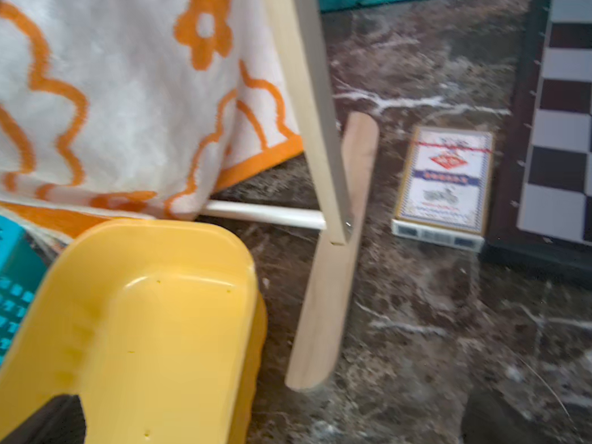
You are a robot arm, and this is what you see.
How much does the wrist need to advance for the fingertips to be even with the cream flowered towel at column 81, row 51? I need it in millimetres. 126 mm
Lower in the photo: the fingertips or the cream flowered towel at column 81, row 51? the fingertips
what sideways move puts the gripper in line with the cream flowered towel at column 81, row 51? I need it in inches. left 4 in
